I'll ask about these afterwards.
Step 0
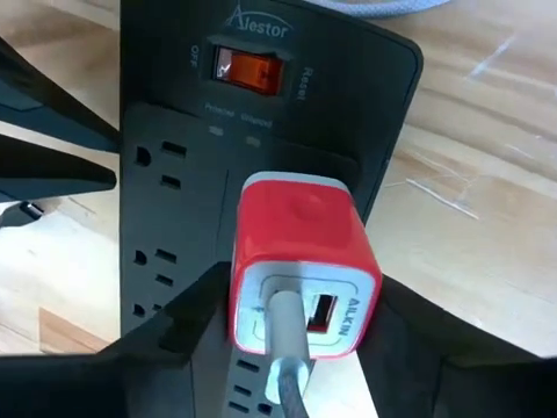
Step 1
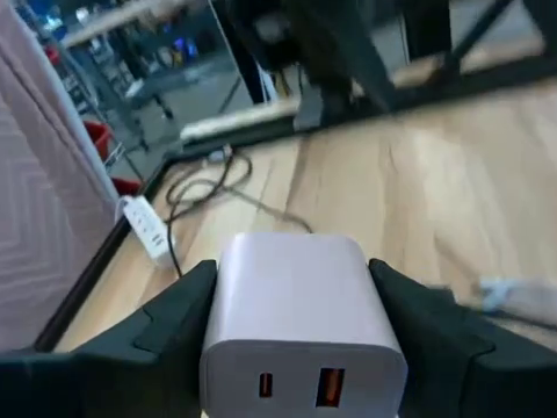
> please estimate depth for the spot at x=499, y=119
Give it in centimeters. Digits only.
53.0
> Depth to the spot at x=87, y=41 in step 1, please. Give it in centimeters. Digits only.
272.2
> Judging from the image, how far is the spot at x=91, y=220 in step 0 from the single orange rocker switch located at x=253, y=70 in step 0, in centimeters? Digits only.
13.3
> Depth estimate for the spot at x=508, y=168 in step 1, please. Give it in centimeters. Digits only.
45.4
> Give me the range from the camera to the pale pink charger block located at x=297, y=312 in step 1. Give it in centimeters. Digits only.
8.5
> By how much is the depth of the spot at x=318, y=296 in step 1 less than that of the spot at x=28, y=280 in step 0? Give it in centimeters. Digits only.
13.8
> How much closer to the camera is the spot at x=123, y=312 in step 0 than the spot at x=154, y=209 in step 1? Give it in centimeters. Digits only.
50.4
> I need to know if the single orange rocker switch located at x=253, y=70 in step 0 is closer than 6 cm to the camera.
No
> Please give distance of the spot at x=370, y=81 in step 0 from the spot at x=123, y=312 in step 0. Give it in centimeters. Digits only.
14.1
